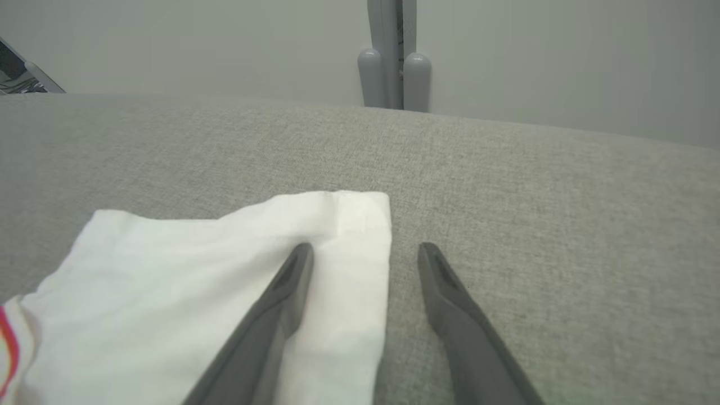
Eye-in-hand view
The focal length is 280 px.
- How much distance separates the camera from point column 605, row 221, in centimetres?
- 10.0 centimetres.
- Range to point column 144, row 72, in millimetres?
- 646 millimetres.
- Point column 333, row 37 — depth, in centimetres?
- 42.6 centimetres.
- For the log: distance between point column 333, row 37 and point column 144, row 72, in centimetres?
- 52.3 centimetres.
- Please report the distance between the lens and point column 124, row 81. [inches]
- 27.2 inches.
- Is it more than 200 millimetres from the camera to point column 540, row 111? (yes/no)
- Yes.
